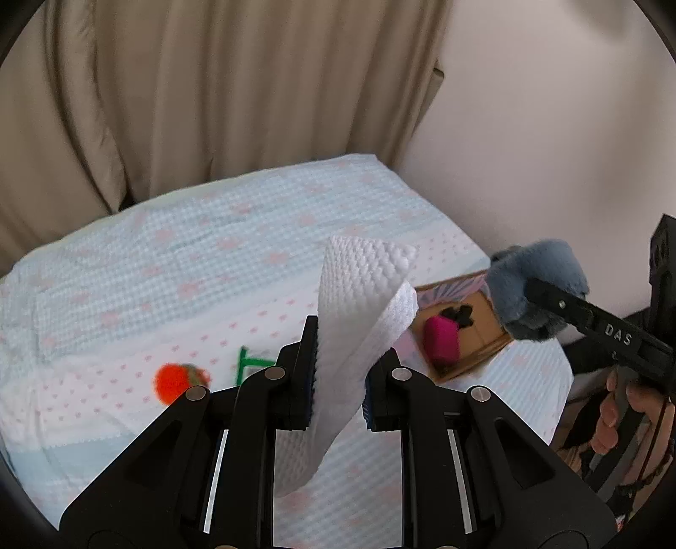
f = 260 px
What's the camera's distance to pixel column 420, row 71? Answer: 77.5 centimetres
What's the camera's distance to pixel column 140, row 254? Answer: 50.6 centimetres
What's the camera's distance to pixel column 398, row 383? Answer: 7.3 centimetres
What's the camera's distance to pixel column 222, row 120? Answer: 64.1 centimetres
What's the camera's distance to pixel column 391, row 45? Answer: 68.4 centimetres
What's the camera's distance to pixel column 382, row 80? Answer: 79.2 centimetres
